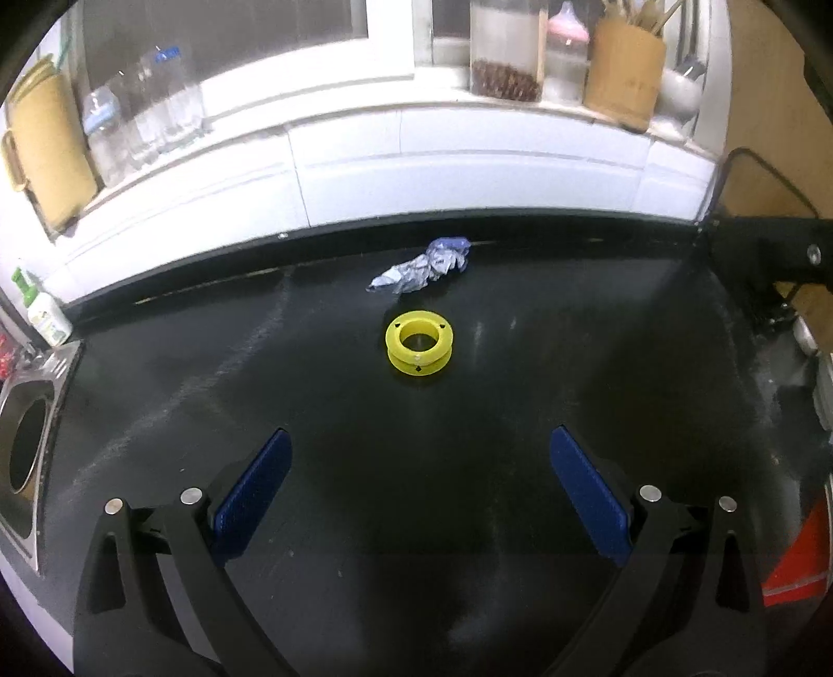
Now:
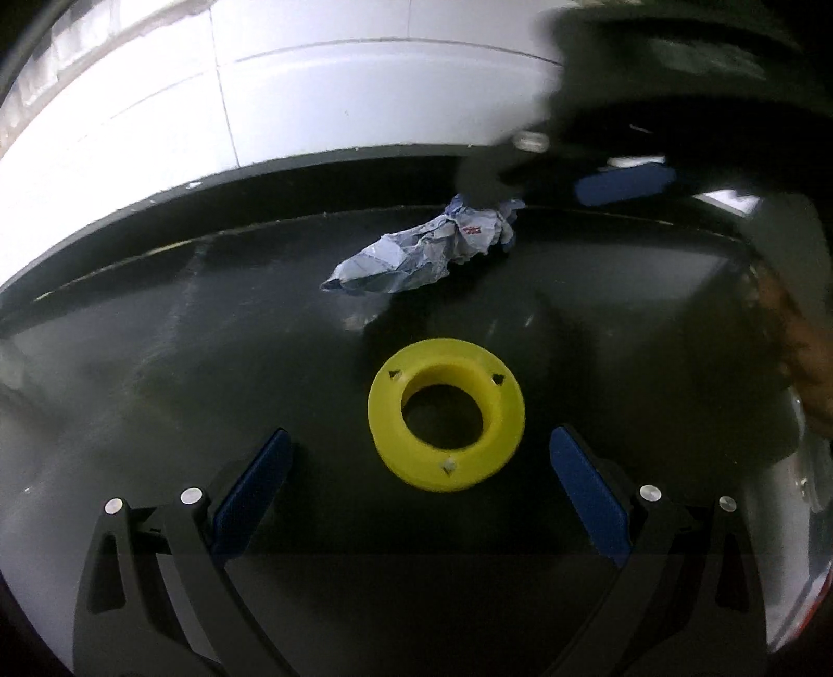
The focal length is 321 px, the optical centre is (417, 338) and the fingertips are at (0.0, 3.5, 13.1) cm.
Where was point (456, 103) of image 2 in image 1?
[432, 188]
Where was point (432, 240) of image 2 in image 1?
[415, 268]
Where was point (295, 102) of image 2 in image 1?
[342, 192]
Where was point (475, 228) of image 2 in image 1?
[439, 260]
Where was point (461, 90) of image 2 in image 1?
[434, 180]
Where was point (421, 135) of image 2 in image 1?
[414, 208]
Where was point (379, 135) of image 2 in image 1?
[390, 209]
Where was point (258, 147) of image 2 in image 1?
[322, 216]
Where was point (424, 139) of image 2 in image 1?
[416, 210]
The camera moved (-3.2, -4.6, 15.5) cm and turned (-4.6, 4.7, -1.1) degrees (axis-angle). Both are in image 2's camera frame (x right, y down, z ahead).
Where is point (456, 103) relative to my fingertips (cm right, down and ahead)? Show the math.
Match in image 1: (432, 188)
Lens distortion: too large to triangulate
Depth by eye: about 16.1 cm
Right of the camera: about 2.4 cm
Down from the camera: about -14.7 cm
Offset = (right, down, depth) - fingertips = (2.4, -14.7, 16.1) - (0.0, 3.5, 13.1) = (2.4, -18.2, 3.0) cm
Is that point where the fingertips would close? no
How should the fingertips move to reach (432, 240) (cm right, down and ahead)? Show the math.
Match in image 1: (415, 268)
Lens distortion: small
Corrected for the turn = (415, 268) rotated by (4.6, -4.7, 1.1) degrees = (390, 240)
Disparity in x = 390 - 432 = -42 px
Pixels from centre = 390 - 417 = -27 px
Depth = (focal length * move right - pixels from centre * move ahead) / disparity = (321 * (-3.2) - (-27) * 15.5) / (-42) = (-1027.2 - (-418.5)) / (-42) = -608.7 / (-42) = 14.5 cm
Right of the camera = (x - centre x) * depth / focal length = (432 - 417) * 14.5 / 321 = 0.7 cm
Down from the camera = (y - centre y) * depth / focal length = (240 - 338) * 14.5 / 321 = -4.4 cm
Offset = (right, down, depth) - fingertips = (0.7, -4.4, 14.5) - (0.0, 3.5, 13.1) = (0.7, -7.9, 1.4) cm
Is that point where the fingertips would close? no
